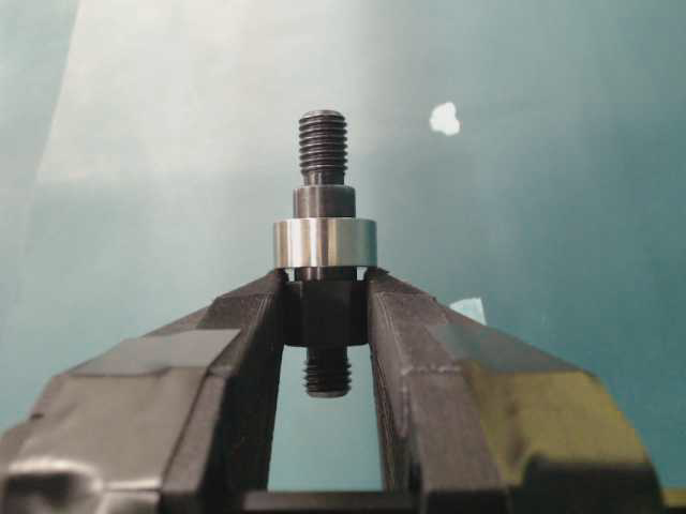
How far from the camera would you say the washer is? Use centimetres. 15.4
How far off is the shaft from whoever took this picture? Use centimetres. 15.8
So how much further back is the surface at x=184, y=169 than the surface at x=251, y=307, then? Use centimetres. 18.9
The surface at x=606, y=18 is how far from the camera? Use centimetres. 31.0
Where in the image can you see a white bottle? White bottle not visible.
